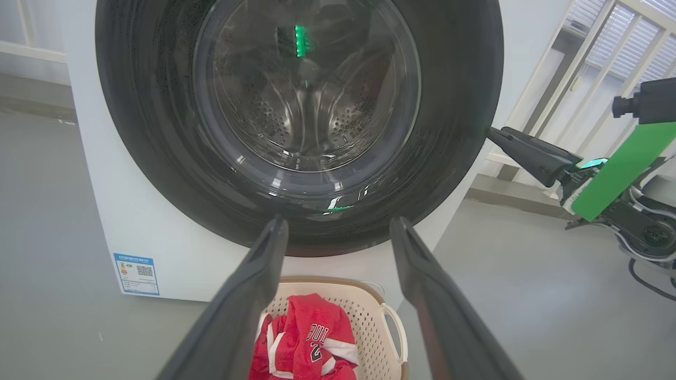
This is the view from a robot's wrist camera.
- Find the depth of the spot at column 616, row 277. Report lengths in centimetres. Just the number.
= 114.1
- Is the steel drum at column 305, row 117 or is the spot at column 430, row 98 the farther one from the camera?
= steel drum at column 305, row 117
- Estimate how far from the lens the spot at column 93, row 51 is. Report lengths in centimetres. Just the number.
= 31.5
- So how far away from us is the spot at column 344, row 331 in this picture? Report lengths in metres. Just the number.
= 0.457
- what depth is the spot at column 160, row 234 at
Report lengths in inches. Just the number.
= 17.8
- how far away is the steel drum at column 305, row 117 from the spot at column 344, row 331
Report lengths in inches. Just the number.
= 14.6
